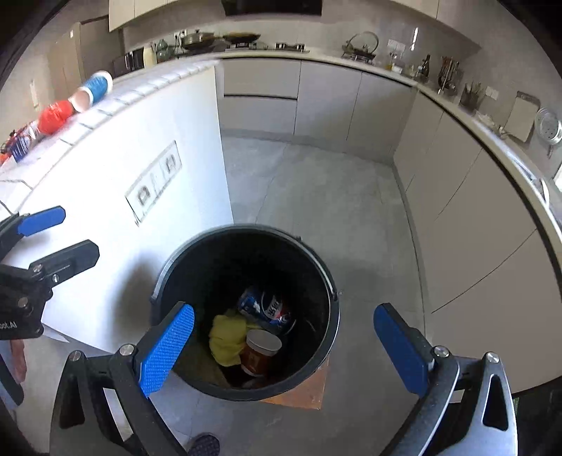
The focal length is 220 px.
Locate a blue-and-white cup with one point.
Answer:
[93, 89]

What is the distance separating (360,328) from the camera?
841 mm

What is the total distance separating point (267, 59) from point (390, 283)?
160.0 cm

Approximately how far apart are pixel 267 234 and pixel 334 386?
741 millimetres

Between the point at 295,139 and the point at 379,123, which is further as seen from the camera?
the point at 295,139

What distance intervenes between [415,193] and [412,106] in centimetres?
67.2

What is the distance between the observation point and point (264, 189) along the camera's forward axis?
1.306 meters

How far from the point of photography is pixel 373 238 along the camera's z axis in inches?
44.42

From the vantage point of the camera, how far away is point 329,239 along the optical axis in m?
1.108

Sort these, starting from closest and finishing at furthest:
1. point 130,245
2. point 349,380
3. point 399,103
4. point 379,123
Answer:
point 130,245, point 349,380, point 399,103, point 379,123

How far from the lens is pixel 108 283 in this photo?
277 mm

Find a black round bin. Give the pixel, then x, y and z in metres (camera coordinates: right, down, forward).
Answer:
(318, 266), at (0.045, 0.033, 0.277)

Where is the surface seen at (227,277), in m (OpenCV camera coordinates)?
(-0.100, 0.065, 0.374)

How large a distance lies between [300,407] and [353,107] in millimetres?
1663

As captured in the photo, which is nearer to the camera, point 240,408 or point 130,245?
point 130,245

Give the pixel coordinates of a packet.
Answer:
[20,141]

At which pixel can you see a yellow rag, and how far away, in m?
[227, 335], 0.376 m

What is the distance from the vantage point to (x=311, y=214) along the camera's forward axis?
1.201 m

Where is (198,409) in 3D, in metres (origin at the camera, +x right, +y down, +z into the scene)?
(-0.335, 0.663, 0.605)

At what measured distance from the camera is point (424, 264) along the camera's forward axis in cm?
92.3

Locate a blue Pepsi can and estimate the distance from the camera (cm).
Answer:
(268, 308), 39.0 cm

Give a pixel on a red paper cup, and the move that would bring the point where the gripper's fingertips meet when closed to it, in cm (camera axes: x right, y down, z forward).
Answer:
(259, 351), offset (-4.4, 16.5, 22.4)

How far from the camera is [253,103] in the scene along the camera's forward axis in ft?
4.627
